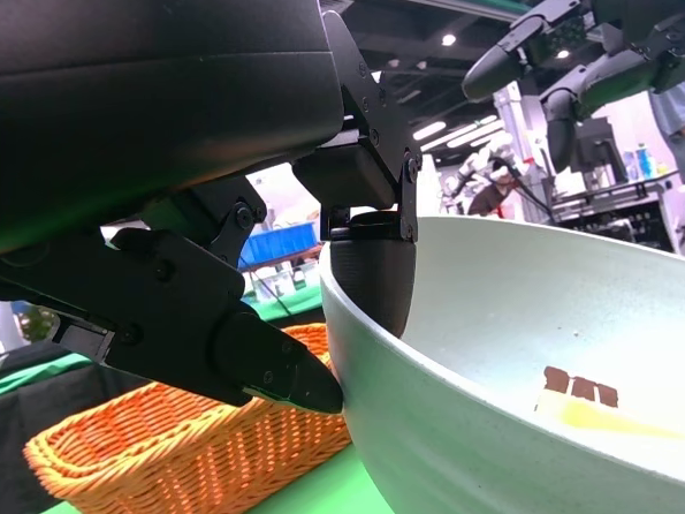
Q: How far away from the viewer does point column 225, row 497 sit?
A: 0.3 m
Q: Would point column 647, row 202 be farther from the viewpoint than point column 453, row 35?
A: Nope
Q: Which is farther away in this picture, point column 543, row 197 or point column 288, row 483?
A: Point column 543, row 197
Q: How far is point column 225, row 497 to point column 462, row 188?
A: 2.4 m
